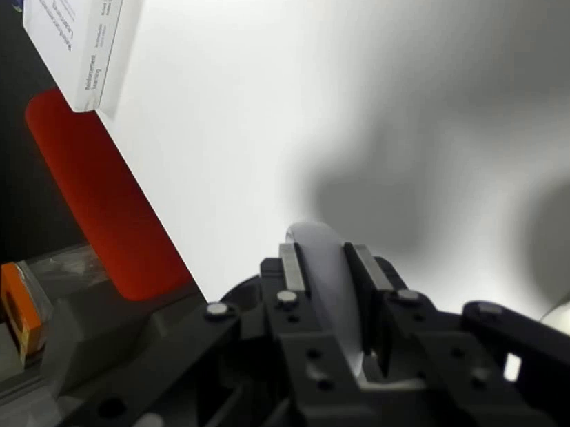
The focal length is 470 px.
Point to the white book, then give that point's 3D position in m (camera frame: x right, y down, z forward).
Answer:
(63, 27), at (-0.286, -0.241, 0.584)

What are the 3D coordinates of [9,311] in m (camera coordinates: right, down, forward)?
(-1.263, 0.452, 2.037)

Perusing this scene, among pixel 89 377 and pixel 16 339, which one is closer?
pixel 89 377

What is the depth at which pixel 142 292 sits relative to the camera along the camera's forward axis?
2.311 feet

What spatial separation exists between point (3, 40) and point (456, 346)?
11.596ft

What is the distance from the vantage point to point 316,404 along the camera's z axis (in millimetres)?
82

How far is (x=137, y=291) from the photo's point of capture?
0.705 metres

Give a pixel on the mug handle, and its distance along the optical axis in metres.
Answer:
(332, 292), 0.155 metres

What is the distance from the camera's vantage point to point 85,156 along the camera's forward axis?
30.53 inches

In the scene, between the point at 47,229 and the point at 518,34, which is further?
the point at 47,229

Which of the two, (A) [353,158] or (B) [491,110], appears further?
(A) [353,158]

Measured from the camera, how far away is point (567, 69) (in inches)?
10.27

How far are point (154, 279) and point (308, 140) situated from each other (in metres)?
0.422

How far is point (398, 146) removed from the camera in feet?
1.110

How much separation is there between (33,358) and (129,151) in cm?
192.6

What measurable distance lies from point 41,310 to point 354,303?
197.4 centimetres

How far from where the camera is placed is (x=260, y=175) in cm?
44.8

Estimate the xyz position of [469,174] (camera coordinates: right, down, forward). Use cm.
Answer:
(11.4, -2.4, 31.0)

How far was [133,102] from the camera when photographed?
0.583m
